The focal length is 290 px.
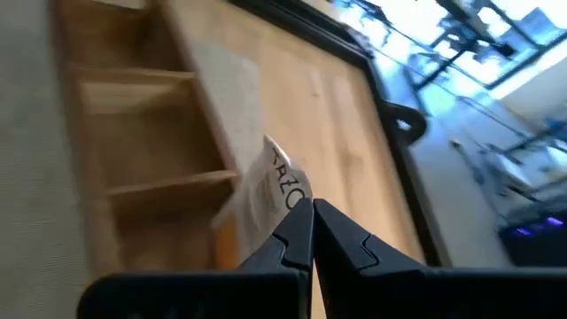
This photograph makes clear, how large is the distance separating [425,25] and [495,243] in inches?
108.20

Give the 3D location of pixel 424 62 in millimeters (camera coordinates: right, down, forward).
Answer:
(1777, -1287, 3728)

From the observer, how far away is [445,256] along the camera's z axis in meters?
0.304

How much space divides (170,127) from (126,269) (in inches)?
3.98

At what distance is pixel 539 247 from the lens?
2.136 m

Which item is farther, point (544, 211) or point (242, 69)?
point (544, 211)

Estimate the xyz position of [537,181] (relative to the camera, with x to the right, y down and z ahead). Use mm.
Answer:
(2836, 227, 3246)

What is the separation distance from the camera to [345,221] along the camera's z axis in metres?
0.083

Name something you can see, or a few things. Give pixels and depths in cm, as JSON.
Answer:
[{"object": "white tea sachet", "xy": [272, 188], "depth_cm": 13.2}]

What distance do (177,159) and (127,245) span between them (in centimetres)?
6.6

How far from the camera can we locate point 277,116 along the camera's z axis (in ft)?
0.992

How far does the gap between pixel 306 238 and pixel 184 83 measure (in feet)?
0.530

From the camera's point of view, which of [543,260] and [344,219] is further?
[543,260]

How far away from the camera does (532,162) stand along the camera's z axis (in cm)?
348.4

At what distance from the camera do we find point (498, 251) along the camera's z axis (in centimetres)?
229.4

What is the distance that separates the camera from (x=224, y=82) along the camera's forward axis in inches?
11.23

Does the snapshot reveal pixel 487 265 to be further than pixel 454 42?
No

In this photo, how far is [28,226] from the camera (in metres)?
0.146
